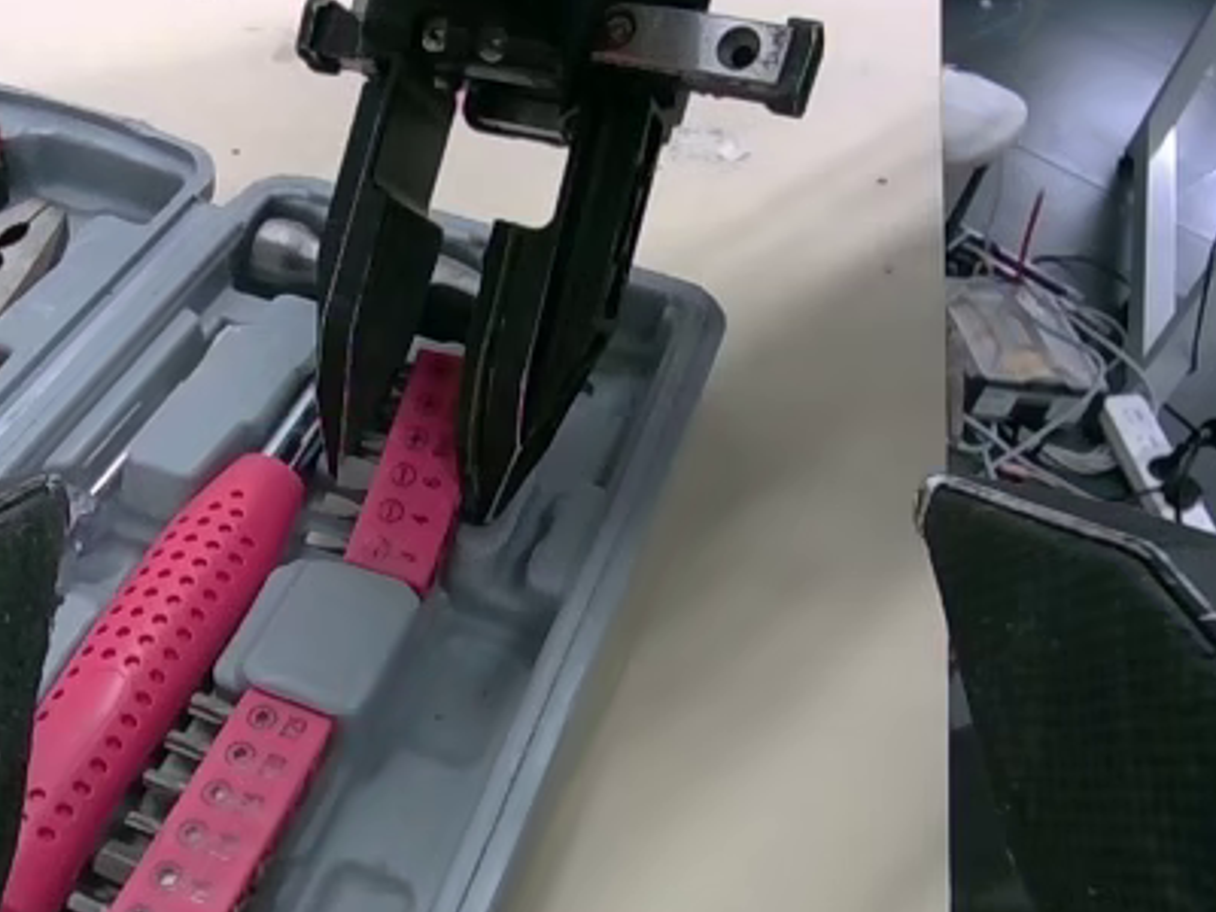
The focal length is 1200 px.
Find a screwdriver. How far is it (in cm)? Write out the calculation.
Position in the image: (168, 624)
Opposite edges: (96, 620), (202, 686)
Apparent size = √((202 − 96)² + (686 − 620)²) = 125 px
Real size ≈ 2.2 cm
Distance = focal length × real size / apparent size = 1200 × 2.2 / 125 = 21.1 cm
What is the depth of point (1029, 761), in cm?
8.2
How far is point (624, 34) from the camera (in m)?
0.19
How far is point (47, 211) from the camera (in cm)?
28.4
